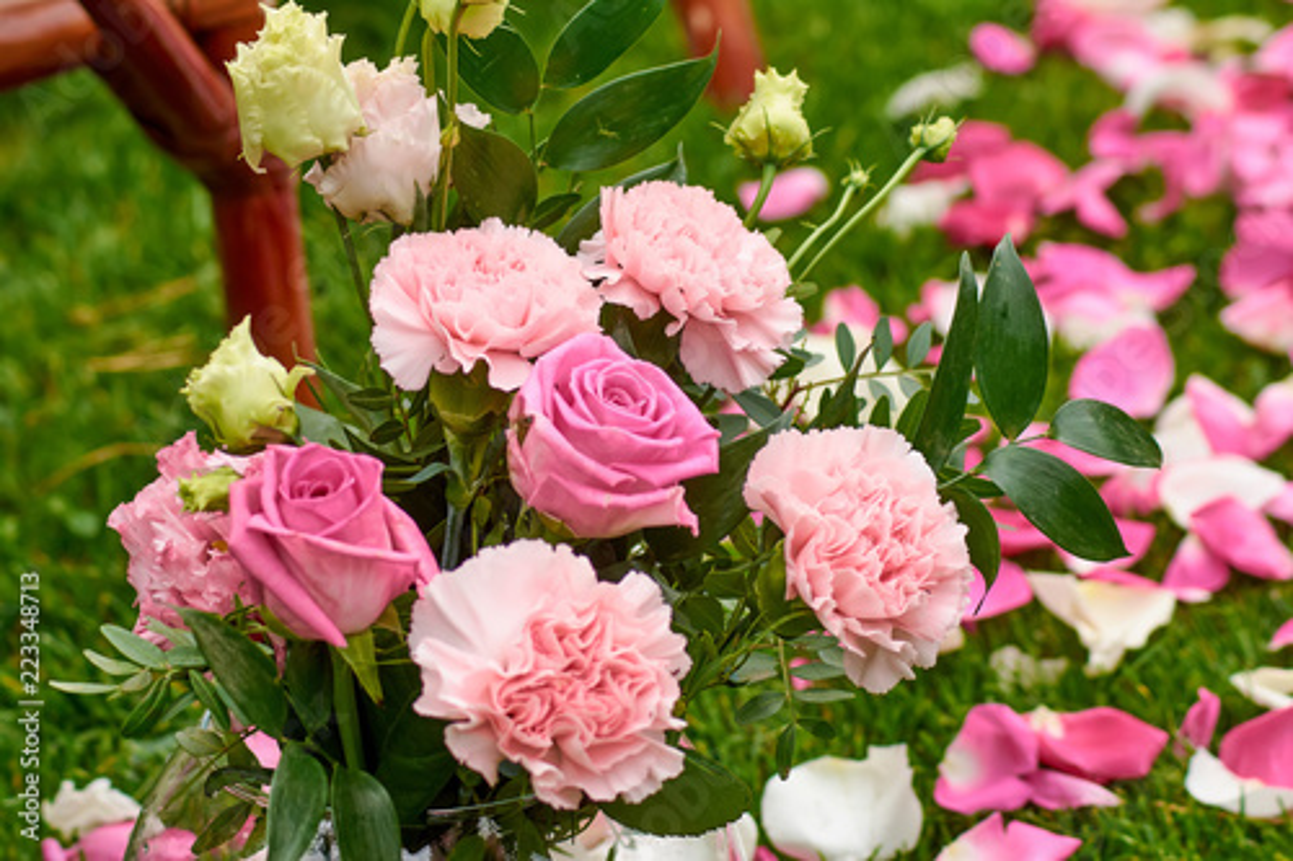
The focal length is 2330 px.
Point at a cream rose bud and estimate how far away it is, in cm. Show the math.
Location: (384, 148)
Edge pixels: (365, 221), (407, 58)
Size in pixels = sqrt((407 - 365)^2 + (221 - 58)^2) = 168 px
True size ≈ 4.1 cm
Depth = focal length * true size / size in pixels = 2330 * 4.1 / 168 = 56.9 cm
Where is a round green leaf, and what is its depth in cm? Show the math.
Location: (1012, 345)
Edge pixels: (1007, 236), (1012, 438)
Size in pixels = sqrt((1012 - 1007)^2 + (438 - 236)^2) = 202 px
True size ≈ 5.3 cm
Depth = focal length * true size / size in pixels = 2330 * 5.3 / 202 = 61.1 cm
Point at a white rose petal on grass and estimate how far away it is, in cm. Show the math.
Location: (1105, 614)
Edge pixels: (1033, 590), (1164, 624)
Size in pixels = sqrt((1164 - 1033)^2 + (624 - 590)^2) = 135 px
True size ≈ 5.3 cm
Depth = focal length * true size / size in pixels = 2330 * 5.3 / 135 = 91.5 cm
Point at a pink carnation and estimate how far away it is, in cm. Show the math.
Location: (552, 673)
Edge pixels: (427, 585), (681, 764)
Size in pixels = sqrt((681 - 427)^2 + (764 - 585)^2) = 311 px
True size ≈ 7.0 cm
Depth = focal length * true size / size in pixels = 2330 * 7.0 / 311 = 52.4 cm
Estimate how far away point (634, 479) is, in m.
0.52
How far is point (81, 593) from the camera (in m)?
0.99
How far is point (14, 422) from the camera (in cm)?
115.7
